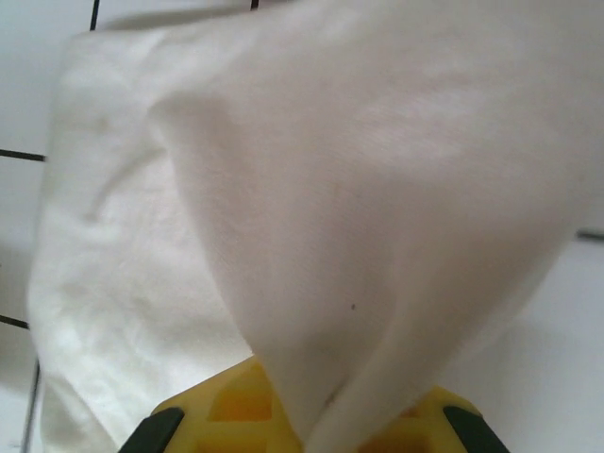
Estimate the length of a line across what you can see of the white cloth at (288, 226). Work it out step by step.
Actual size ≈ 26.9 cm
Opposite edges: (40, 226), (575, 226)
Size in the image = 575 - 40 = 535 px
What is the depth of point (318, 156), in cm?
17.2
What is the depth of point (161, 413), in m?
0.062
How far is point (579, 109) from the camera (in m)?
0.152
